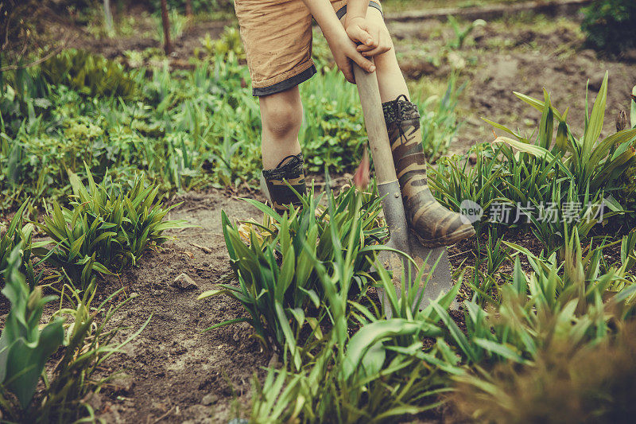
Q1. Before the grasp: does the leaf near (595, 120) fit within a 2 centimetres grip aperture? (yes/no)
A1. no

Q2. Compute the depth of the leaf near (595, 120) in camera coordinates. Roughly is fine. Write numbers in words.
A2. one hundred fifty-three centimetres

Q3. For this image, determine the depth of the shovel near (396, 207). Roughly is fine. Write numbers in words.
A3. one hundred thirty-three centimetres

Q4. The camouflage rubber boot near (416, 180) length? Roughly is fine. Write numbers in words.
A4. thirty-five centimetres

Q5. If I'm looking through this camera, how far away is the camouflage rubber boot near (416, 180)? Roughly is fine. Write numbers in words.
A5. one hundred thirty-seven centimetres

